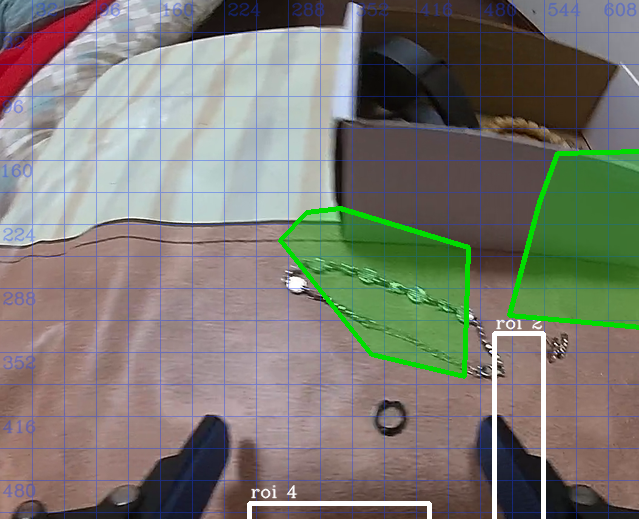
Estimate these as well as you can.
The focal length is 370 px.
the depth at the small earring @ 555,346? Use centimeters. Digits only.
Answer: 13.4
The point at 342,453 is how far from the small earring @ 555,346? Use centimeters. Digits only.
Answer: 10.1
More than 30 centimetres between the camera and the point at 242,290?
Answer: No
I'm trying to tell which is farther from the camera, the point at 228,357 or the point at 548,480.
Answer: point at 228,357
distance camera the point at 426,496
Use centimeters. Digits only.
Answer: 11.1
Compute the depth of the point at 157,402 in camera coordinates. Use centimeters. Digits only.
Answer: 13.5
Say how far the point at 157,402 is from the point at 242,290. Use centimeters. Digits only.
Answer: 6.0
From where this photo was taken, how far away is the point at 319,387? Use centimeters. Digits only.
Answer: 13.6
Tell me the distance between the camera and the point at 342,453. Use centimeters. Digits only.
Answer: 12.2
